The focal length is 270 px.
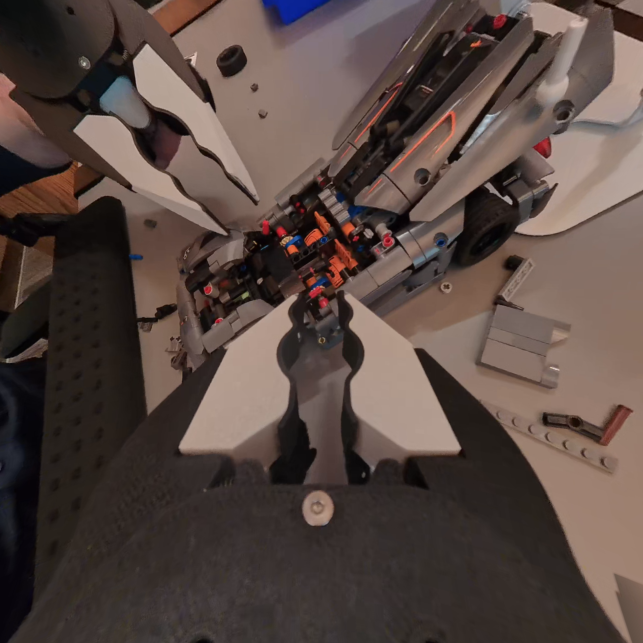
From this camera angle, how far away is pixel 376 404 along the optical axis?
7.4 cm

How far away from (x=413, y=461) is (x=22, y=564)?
0.365 meters

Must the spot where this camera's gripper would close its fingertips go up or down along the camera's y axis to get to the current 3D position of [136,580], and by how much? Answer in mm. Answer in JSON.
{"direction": "down", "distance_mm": 54}

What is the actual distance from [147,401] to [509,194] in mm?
321

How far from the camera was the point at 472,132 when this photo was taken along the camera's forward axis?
0.142 metres

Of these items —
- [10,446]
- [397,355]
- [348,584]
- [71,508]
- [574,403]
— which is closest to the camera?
[348,584]

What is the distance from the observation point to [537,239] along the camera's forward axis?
0.188 metres

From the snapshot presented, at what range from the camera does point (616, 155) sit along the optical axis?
0.187m

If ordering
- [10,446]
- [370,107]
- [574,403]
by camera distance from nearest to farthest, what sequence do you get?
[574,403] < [370,107] < [10,446]

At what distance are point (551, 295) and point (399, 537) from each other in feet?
0.634

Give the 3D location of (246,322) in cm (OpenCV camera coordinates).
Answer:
(-4.9, 0.0, 17.5)

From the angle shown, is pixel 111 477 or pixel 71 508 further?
pixel 71 508

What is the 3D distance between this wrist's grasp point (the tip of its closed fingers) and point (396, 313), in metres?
0.074

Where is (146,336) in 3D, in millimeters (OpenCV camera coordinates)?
(-175, 15, 270)

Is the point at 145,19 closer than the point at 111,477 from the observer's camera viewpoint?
No

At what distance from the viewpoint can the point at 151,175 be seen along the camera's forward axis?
17.9 cm

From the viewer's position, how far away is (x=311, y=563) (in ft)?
0.141

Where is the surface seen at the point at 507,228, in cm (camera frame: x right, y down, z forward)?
(12.1, -6.0, 17.5)

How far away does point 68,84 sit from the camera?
0.515ft

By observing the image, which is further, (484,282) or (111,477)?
(484,282)

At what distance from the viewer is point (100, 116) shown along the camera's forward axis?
0.167 m

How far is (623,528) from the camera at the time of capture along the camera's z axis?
0.131 metres

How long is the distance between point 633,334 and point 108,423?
0.368 metres

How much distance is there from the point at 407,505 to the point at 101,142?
0.245 m

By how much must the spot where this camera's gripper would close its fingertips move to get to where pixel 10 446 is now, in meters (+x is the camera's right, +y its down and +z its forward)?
(-0.276, 0.126, 0.086)

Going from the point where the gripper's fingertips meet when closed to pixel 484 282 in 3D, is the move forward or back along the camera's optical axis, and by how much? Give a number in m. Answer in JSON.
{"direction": "forward", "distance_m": 0.037}

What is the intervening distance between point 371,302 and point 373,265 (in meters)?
0.030
